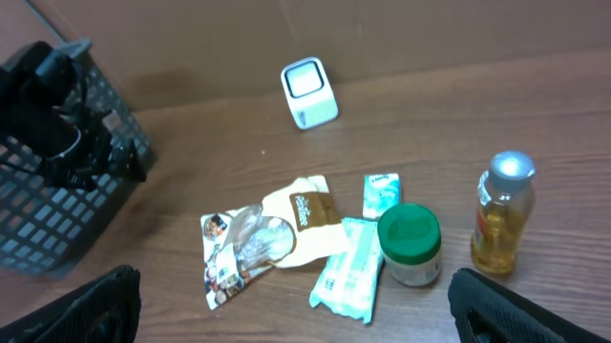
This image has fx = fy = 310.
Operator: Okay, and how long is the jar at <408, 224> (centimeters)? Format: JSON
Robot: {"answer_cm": 9.9}
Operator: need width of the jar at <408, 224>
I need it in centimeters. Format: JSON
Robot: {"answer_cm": 6.0}
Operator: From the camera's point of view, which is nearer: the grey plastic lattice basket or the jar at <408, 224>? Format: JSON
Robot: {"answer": "jar"}
